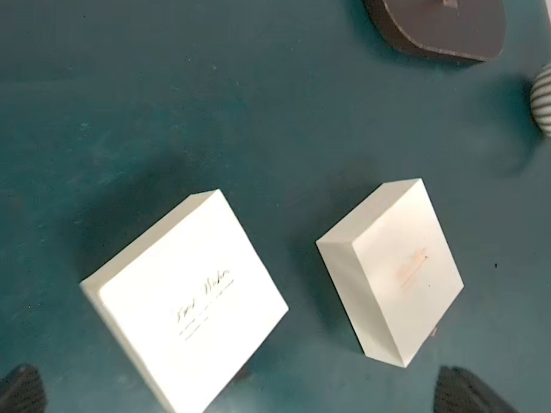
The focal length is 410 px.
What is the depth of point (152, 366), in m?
0.19
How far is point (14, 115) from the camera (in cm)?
20.5
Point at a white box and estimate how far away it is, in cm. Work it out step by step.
Location: (184, 296)
Edges: (128, 354), (261, 262)
Size in the image = √((261 - 128)² + (354 - 262)²) = 162 px
Physical size ≈ 8.0 cm
Depth = focal length × physical size / size in the image = 410 × 8.0 / 162 = 20.2 cm
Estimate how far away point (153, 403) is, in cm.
22.0
